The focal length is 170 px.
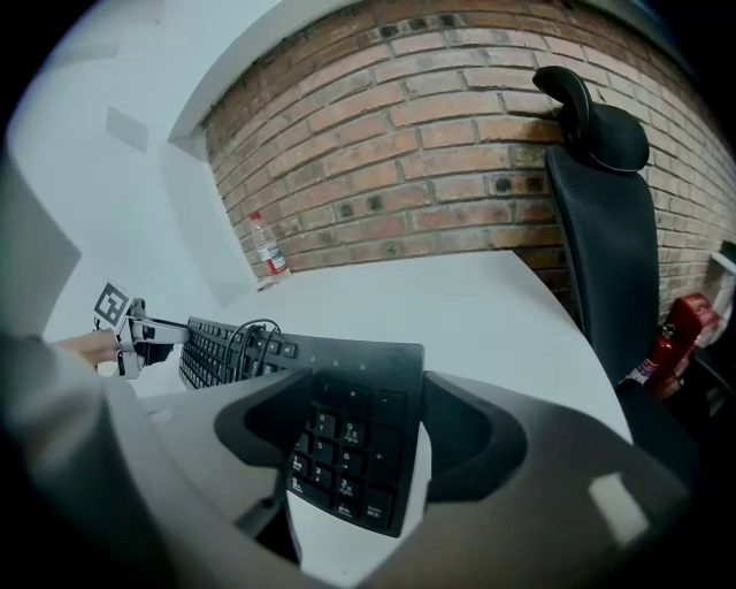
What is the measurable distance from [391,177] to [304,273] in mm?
383

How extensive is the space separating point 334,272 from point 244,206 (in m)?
0.420

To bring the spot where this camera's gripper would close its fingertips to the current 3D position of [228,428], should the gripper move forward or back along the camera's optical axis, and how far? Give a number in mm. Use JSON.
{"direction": "back", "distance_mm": 64}

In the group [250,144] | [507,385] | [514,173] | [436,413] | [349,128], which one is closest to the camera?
[436,413]

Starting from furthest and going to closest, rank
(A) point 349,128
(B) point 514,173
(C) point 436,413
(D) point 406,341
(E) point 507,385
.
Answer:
(A) point 349,128 > (B) point 514,173 > (D) point 406,341 > (E) point 507,385 > (C) point 436,413

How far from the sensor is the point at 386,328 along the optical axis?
23.7 cm

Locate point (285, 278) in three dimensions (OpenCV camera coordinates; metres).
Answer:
(-0.259, -0.033, 0.519)

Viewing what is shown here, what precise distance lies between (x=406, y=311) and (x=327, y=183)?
0.367 metres

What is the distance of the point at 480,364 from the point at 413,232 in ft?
1.067

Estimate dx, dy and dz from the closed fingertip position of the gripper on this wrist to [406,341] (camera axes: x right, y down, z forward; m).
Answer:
(0.055, 0.011, 0.100)

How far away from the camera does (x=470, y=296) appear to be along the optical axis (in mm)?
245

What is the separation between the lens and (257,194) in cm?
46.7

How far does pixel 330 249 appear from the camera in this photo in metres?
0.492

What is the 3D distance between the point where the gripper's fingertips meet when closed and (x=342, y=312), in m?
0.197

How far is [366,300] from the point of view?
0.313m

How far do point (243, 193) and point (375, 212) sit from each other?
476 millimetres

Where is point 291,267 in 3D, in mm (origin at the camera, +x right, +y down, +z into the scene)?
(-266, -76, 577)

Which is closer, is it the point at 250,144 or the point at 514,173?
the point at 514,173

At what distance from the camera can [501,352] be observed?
152 mm

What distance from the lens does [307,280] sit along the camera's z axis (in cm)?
48.2

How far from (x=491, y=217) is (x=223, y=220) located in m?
0.875

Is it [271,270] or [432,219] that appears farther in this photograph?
[271,270]

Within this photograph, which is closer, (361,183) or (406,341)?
(406,341)

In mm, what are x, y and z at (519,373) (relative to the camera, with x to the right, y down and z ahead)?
(145, 80, 126)

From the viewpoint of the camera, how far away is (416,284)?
1.036ft

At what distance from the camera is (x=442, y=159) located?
29.6cm

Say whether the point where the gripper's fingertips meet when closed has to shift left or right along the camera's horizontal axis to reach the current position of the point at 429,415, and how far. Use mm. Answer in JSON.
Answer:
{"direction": "right", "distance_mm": 44}
